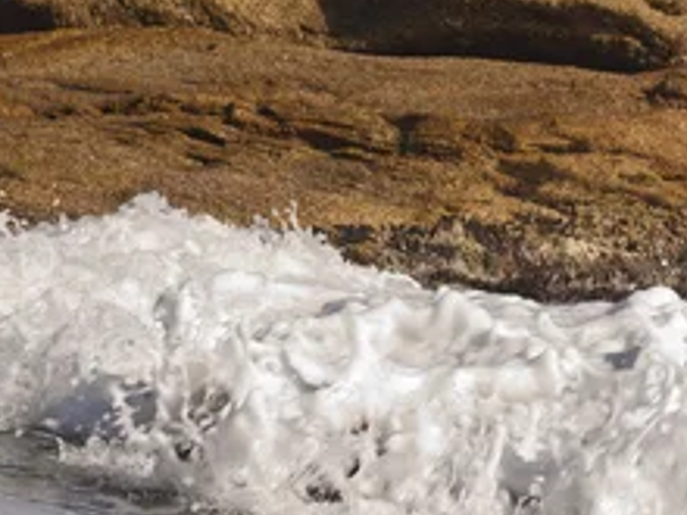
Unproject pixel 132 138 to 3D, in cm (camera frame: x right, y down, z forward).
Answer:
(-74, -42, 1575)

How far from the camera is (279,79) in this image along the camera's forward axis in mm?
16310

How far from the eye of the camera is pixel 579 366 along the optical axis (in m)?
10.4

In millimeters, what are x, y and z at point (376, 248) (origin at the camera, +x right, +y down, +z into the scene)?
(109, -31, 14787)

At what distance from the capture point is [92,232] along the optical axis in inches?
563

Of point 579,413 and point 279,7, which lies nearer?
point 579,413

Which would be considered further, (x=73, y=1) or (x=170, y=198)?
(x=73, y=1)

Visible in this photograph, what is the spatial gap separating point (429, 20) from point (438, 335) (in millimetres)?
6652

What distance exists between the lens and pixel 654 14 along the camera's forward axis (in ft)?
57.0

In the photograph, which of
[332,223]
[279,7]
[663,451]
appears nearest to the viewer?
[663,451]

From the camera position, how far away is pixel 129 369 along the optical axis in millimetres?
11266

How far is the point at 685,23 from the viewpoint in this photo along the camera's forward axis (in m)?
17.5

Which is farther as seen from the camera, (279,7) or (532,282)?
(279,7)

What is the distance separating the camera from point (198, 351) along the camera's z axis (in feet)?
36.1

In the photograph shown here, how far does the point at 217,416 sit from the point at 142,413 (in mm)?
520

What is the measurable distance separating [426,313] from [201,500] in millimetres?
1395

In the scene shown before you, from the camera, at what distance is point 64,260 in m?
13.8

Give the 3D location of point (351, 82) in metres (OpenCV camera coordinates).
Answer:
(0.03, -0.64, 16.28)

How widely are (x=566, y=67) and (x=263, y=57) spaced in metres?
1.27

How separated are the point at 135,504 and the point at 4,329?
93.5 inches

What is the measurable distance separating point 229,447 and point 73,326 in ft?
6.00

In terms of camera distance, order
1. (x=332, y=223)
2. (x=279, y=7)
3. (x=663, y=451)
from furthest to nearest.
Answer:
(x=279, y=7) > (x=332, y=223) > (x=663, y=451)

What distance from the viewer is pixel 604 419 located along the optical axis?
10.1 meters
